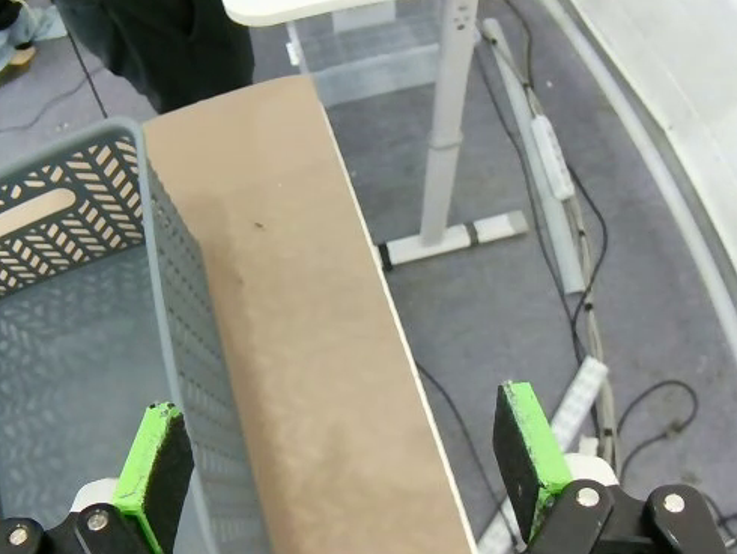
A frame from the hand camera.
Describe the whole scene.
A grey perforated plastic basket sits on a brown tabletop, with two black and green gripper fingers at the bottom of the view. Beyond the table is a grey floor with cables, a white power strip and a metal table leg. Someone in dark clothing is partly visible at the top.

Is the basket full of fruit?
No, the part of the basket in view looks empty.

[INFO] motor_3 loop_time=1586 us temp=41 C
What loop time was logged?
1586 us

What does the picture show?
It shows a robot gripper's view of a grey plastic basket on a brown table, with cables on the floor beside it.

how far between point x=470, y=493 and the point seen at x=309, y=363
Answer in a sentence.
The estimated distance from the point seen at x=309, y=363 to point x=470, y=493 is 0.92 m.

